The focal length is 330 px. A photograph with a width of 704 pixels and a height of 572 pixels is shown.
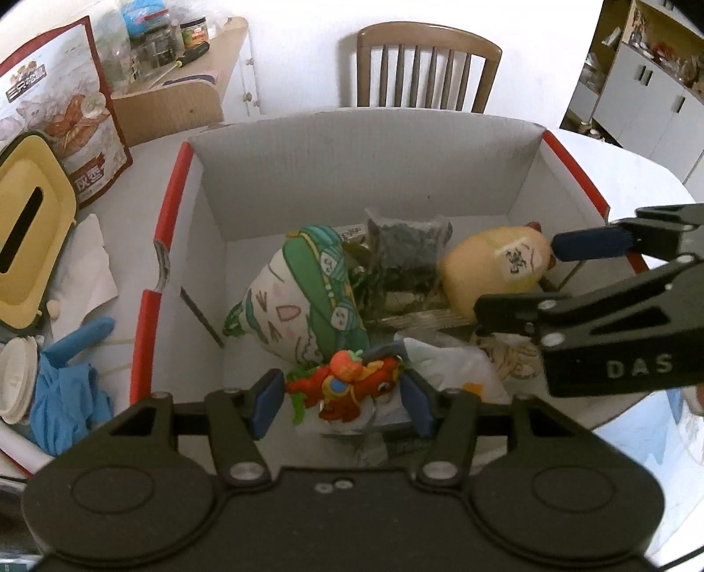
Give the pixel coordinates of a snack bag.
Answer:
(62, 110)

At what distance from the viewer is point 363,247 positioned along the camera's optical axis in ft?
0.637

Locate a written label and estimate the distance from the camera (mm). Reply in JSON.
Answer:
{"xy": [518, 258], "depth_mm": 157}

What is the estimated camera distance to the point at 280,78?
0.846 m

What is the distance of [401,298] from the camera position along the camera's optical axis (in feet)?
0.661

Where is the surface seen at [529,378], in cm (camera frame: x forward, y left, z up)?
(18.6, -12.0, -5.1)

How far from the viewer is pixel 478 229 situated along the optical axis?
0.281m

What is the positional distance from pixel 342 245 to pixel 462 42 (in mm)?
942

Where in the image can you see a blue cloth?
(66,387)

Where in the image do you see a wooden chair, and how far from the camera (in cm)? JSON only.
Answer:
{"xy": [430, 38], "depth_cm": 68.7}

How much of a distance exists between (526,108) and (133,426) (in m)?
1.481

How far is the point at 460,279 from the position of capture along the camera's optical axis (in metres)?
0.169

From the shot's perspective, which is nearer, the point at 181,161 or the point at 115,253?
the point at 181,161

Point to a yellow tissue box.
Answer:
(31,229)

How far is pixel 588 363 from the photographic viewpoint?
0.067 m

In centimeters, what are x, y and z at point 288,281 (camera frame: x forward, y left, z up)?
(16.0, 2.8, 0.9)

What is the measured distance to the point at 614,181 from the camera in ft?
1.180

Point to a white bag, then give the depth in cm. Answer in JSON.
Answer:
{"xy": [445, 365], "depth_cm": 15.0}

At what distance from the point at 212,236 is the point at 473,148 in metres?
0.210

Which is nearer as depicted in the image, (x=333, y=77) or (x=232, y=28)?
(x=232, y=28)

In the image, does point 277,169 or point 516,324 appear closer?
point 516,324

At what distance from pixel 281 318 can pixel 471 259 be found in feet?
0.340

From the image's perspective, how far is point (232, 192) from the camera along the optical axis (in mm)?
224
